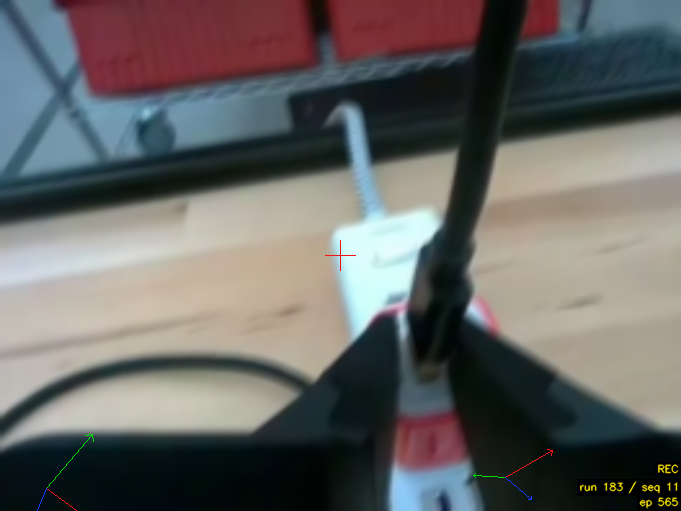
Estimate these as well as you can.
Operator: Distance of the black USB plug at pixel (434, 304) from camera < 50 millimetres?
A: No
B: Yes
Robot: A
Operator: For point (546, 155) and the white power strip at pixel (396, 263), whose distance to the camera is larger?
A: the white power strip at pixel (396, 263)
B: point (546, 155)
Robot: B
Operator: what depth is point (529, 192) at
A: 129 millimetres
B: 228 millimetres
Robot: B
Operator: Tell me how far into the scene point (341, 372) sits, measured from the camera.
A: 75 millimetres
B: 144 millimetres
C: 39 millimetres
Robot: A
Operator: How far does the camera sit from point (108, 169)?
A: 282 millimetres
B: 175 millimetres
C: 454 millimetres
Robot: A
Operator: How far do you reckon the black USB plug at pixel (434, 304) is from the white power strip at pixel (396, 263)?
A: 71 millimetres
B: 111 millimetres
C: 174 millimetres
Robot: A
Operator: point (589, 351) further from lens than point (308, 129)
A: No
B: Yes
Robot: A
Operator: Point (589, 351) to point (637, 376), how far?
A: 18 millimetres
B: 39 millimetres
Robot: A
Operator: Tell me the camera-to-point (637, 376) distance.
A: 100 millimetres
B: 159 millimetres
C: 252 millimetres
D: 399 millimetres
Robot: B
